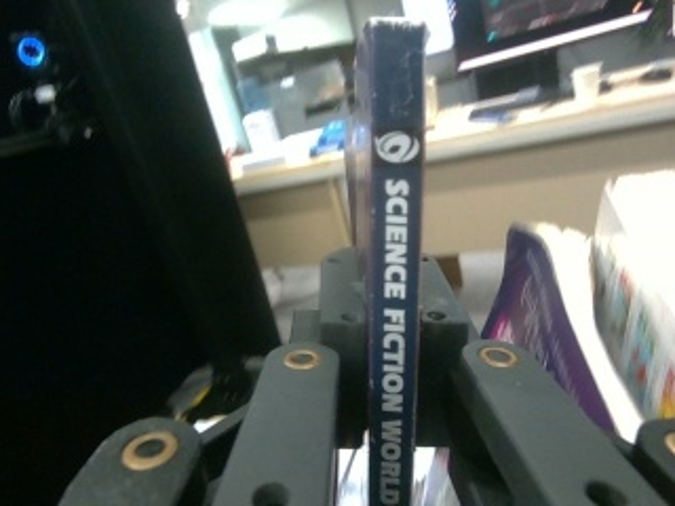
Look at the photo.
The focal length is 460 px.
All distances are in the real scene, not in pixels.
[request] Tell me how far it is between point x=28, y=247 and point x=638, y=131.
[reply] 1.64 metres
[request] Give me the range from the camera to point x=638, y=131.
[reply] 1.23 metres
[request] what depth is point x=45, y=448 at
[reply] 1.22 metres
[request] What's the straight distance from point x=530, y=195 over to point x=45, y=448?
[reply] 1.56 metres
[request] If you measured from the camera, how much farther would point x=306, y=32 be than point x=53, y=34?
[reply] 3.63 metres
